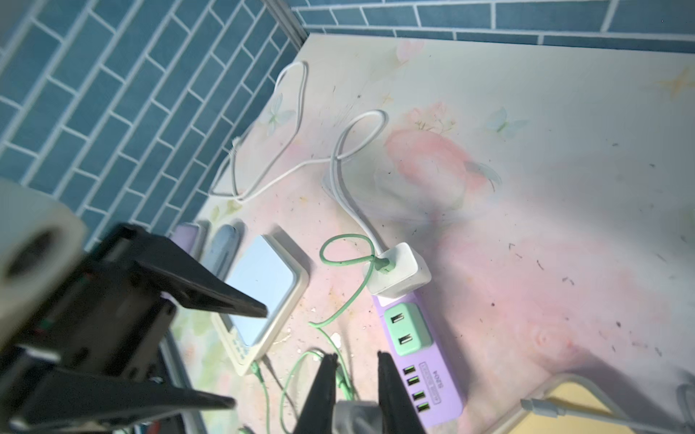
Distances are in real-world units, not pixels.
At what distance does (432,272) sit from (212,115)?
61.3cm

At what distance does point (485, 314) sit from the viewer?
261mm

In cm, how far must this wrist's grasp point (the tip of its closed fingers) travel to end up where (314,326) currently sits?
27.6

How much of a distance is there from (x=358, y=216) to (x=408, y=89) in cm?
22.2

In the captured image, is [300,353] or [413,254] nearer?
[413,254]

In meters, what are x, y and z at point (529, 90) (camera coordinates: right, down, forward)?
(0.230, -0.162, 0.316)

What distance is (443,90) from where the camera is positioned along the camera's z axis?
0.378 m

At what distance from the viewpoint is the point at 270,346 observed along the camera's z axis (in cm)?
38.0

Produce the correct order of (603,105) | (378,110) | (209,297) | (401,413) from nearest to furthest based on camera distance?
1. (401,413)
2. (209,297)
3. (603,105)
4. (378,110)

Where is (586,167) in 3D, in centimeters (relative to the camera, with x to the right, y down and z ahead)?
(25.1, -5.7, 26.0)

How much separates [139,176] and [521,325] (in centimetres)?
74.6

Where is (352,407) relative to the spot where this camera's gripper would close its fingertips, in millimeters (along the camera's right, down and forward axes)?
(0, -3, -27)

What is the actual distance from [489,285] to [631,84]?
25.5 centimetres

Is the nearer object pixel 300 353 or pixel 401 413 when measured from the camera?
pixel 401 413

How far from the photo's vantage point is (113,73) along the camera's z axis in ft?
1.513

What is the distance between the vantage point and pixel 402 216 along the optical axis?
0.343 metres

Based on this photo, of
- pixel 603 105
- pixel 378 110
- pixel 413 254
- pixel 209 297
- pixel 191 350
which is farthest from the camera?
pixel 191 350

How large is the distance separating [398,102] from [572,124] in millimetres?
234

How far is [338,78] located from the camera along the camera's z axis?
510mm

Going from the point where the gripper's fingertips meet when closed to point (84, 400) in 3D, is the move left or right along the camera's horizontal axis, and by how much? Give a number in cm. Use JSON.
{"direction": "left", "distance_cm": 10.4}

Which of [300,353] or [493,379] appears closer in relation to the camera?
[493,379]

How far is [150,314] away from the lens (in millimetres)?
142

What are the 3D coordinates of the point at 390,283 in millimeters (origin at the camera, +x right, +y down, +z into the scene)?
(37, 52, 232)

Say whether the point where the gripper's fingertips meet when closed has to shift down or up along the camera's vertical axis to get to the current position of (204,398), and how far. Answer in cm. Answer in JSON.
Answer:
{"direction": "down", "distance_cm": 2.8}

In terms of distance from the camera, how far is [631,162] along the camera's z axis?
0.800ft

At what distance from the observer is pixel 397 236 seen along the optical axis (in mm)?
337

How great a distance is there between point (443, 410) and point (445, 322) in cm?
7.9
